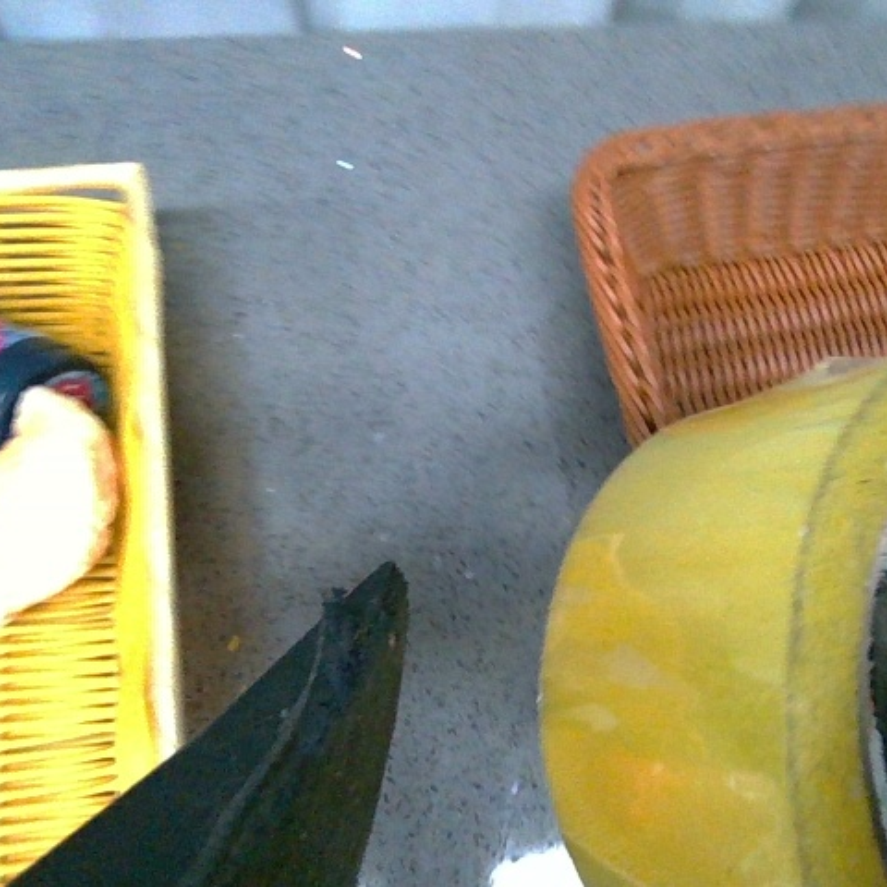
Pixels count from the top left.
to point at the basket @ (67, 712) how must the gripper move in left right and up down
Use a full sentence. The end effector points straight at the basket @ (67, 712) after shifting 17.9 cm to the left and 13.9 cm down.
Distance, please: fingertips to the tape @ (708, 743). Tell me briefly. Measured from the fingertips, the tape @ (708, 743) is 2.4 cm away.
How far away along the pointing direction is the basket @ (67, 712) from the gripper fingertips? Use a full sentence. The basket @ (67, 712) lies ahead of the gripper tips, along the gripper axis, by 9.7 cm.
